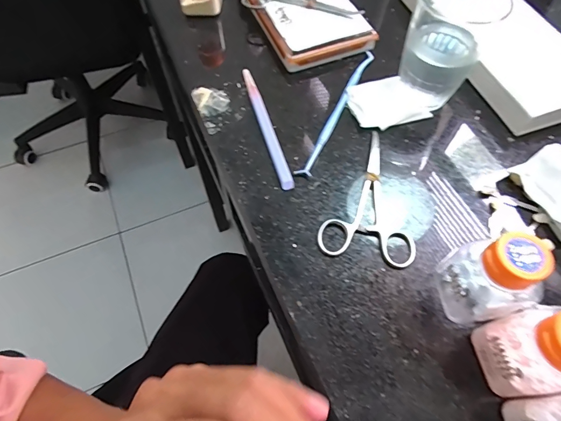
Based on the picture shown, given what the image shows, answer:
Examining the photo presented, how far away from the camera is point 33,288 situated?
1141 millimetres

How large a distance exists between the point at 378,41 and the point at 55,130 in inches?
48.10

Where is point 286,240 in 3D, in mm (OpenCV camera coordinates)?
(4, 23, 280)

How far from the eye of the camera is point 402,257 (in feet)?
0.89

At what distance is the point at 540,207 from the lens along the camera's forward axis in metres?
0.29

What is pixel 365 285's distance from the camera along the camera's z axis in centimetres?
26.3

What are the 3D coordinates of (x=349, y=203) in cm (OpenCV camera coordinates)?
(5.5, -0.6, 29.2)

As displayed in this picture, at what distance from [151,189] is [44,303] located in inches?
19.33

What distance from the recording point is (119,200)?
47.52 inches

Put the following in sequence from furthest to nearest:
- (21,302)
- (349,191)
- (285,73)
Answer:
1. (21,302)
2. (285,73)
3. (349,191)

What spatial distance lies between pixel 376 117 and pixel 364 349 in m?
0.20

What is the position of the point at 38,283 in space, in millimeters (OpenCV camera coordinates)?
(-747, 225, 1140)

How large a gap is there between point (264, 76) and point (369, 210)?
0.18m

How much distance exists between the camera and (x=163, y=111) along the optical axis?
1170 millimetres

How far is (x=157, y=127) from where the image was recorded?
4.608ft

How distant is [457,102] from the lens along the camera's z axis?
34.6cm

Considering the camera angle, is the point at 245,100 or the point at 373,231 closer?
the point at 373,231

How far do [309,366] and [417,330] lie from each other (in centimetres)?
7.6

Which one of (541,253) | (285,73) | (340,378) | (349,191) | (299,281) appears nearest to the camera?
(541,253)

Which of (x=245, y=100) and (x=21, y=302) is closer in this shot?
(x=245, y=100)

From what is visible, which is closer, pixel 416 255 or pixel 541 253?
pixel 541 253

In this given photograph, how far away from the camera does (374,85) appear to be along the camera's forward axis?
0.35 metres

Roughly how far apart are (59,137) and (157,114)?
365mm
